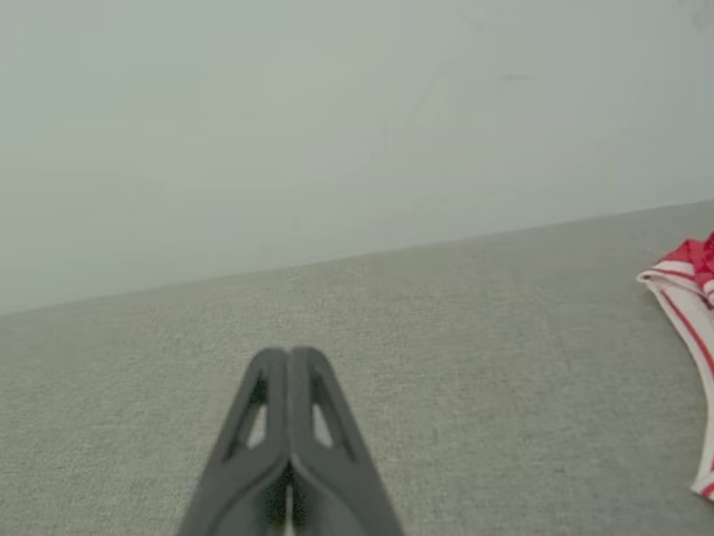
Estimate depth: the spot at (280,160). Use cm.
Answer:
That's 66.2 cm.
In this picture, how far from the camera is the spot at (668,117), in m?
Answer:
Looks like 0.647 m.
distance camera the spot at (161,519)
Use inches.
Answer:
That's 9.9 in.
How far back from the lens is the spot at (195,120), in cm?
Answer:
Roughly 64.4 cm.
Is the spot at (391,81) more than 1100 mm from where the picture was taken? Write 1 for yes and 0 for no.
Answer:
0
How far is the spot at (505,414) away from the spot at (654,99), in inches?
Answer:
About 18.6 in.
